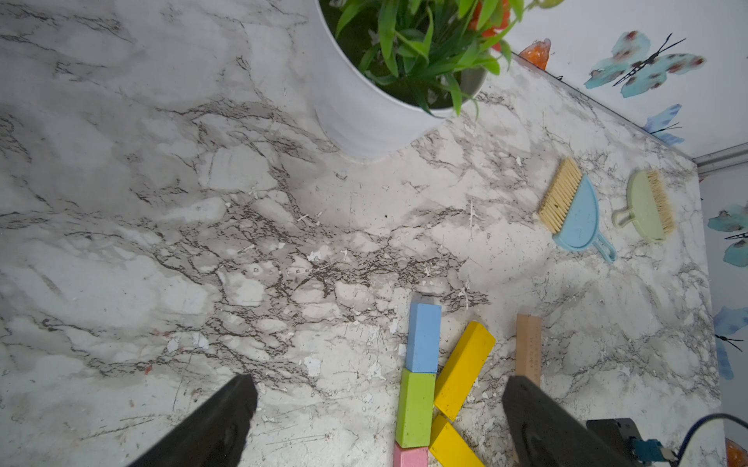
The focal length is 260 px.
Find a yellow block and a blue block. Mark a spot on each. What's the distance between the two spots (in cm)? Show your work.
Yellow block: pixel (461, 372), depth ≈ 26.5 cm
Blue block: pixel (422, 357), depth ≈ 25.2 cm
Offset in the image plane ≈ 4.6 cm
Depth offset = 26.5 − 25.2 = 1.3 cm
Total distance = √(offset in the image plane² + depth offset²) = √(4.6² + 1.3²) = 4.8 cm
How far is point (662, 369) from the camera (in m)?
0.418
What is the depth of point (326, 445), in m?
0.226
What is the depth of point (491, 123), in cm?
34.3
